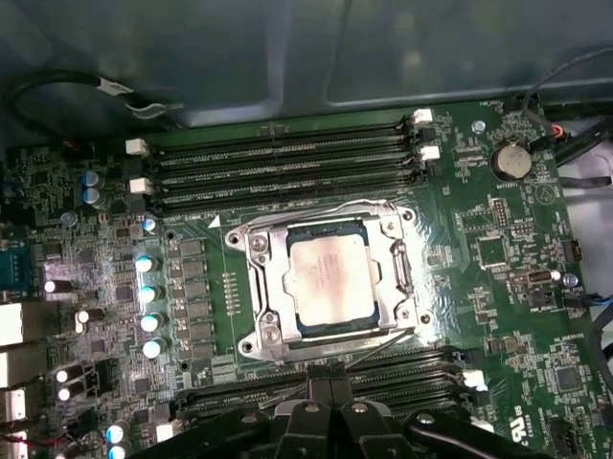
Q1. Need depth of the cpu cover at 402,273 from the camera.
(A) 199 mm
(B) 366 mm
(C) 108 mm
(D) 59 mm
A1. A

Q2. distance camera the spot at pixel 341,321
(A) 191 mm
(B) 763 mm
(C) 1525 mm
(D) 382 mm
A2. A

Q3. So how far away from us is the spot at pixel 122,171 in this picture?
(A) 970 mm
(B) 338 mm
(C) 199 mm
(D) 572 mm
A3. C

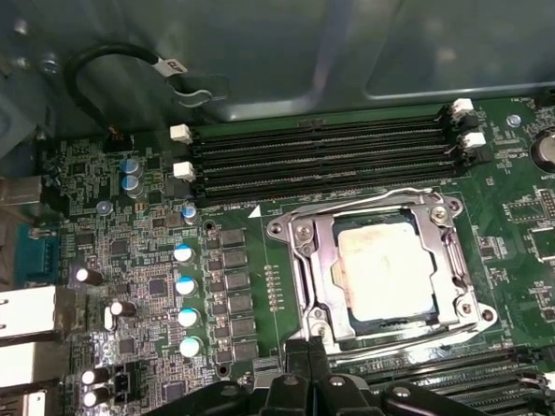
Q4. Need depth of the silvery cpu cover at 312,265 from the camera.
(A) 253 mm
(B) 535 mm
(C) 174 mm
(D) 368 mm
A4. C

Q5. distance camera the spot at pixel 313,370
(A) 58 mm
(B) 123 mm
(C) 263 mm
A5. B

Q6. So how far away from us is the spot at pixel 180,149 in this picture?
(A) 50 mm
(B) 94 mm
(C) 26 mm
(D) 176 mm
A6. D

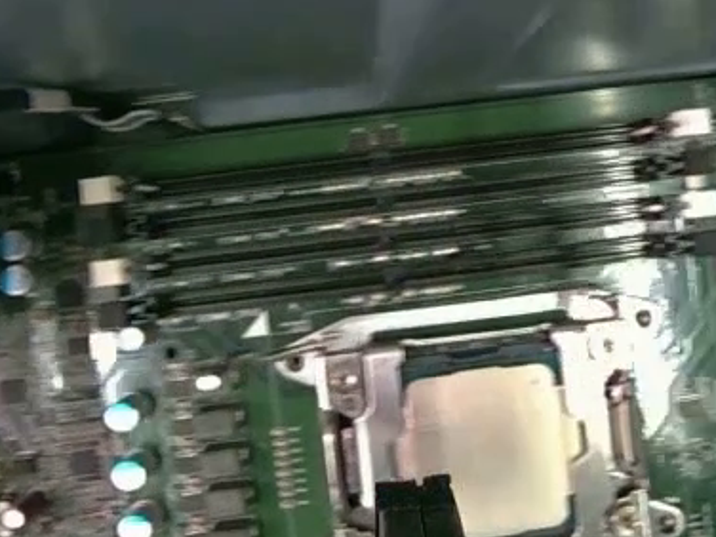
Q7. Need depth of the closed cpu cover at 353,410 from the camera.
(A) 132 mm
(B) 200 mm
(C) 304 mm
A7. B

Q8. distance camera the spot at pixel 686,347
(A) 408 mm
(B) 811 mm
(C) 205 mm
A8. C

Q9. So how far away from us is the spot at pixel 50,501 in this picture?
(A) 51 mm
(B) 102 mm
(C) 406 mm
(D) 204 mm
A9. D

